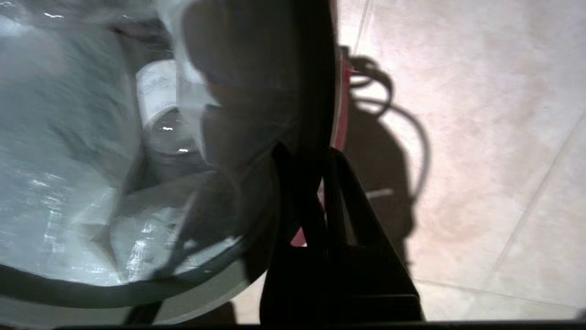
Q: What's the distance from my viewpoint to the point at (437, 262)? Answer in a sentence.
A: The point at (437, 262) sits 18.7 inches from the camera.
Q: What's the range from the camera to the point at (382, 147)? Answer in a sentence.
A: The point at (382, 147) sits 15.9 inches from the camera.
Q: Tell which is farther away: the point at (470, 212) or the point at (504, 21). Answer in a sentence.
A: Of the point at (470, 212) and the point at (504, 21), the one with the larger depth is the point at (470, 212).
